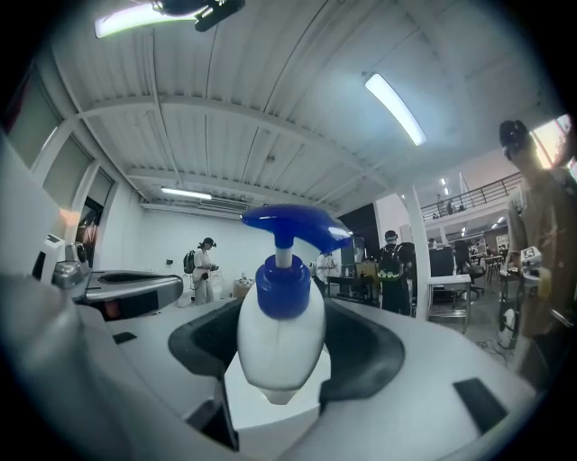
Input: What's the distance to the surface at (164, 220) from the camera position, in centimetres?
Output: Roughly 313.6 centimetres.
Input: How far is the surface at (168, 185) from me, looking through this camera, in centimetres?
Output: Roughly 251.6 centimetres.
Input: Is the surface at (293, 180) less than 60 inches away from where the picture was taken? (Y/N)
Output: N.
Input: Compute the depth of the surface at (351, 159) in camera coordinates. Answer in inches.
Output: Roughly 72.9 inches.
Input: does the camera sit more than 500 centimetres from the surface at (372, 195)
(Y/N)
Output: N.
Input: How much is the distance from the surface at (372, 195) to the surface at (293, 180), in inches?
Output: Roughly 72.4 inches.
